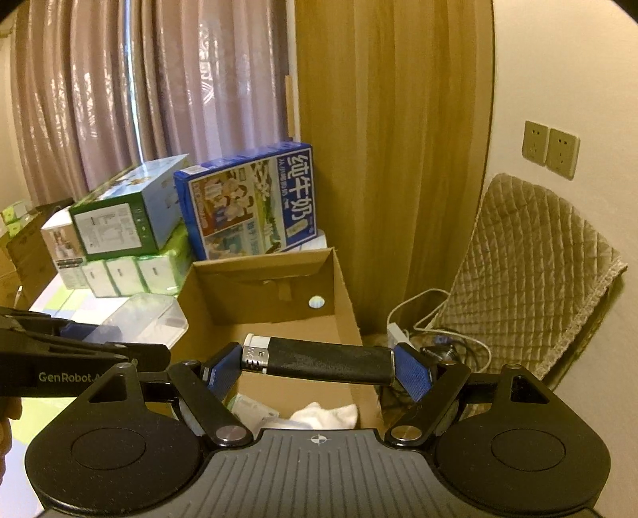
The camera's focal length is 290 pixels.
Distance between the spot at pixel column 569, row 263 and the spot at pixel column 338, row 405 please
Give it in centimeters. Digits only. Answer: 46.1
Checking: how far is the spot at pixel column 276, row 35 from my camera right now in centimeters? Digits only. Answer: 104.3
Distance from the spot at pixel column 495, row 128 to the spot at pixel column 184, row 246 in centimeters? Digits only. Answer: 81.1
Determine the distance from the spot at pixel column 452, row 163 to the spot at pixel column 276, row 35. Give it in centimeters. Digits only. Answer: 104.6
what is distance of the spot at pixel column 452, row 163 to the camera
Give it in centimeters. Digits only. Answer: 69.1
